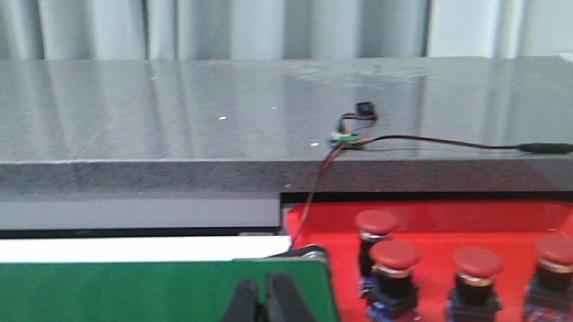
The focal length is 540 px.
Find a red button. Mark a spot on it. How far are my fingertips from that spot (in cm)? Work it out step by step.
Where the fingertips would meet: at (272, 320), depth ≈ 11.7 cm
Red button: at (392, 255), depth ≈ 42.4 cm
Ahead = object depth − fingertip depth = 42.4 − 11.7 = 30.7 cm
Right of the fingertips ≈ 10.2 cm
Down from the fingertips ≈ 3.4 cm
Straight-line distance = √(ahead² + right² + down²) = √(30.7² + 10.2² + 3.4²) = 32.5 cm
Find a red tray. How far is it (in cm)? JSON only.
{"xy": [506, 227], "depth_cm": 61.1}
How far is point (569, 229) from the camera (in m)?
0.594
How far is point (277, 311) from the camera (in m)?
0.095
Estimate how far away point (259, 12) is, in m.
1.270
